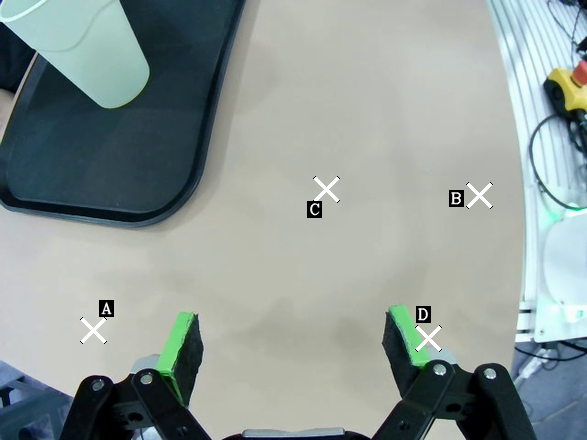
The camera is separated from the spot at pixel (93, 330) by 25.0 centimeters.
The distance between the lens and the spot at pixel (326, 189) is 27.3 centimeters.
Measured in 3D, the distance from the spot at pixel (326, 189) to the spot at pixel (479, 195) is 14.5 centimeters.
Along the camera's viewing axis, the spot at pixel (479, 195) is 27.4 centimeters out.
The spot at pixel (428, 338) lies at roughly 25.2 centimeters from the camera.
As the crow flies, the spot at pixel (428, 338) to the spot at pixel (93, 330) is 29.2 centimeters.
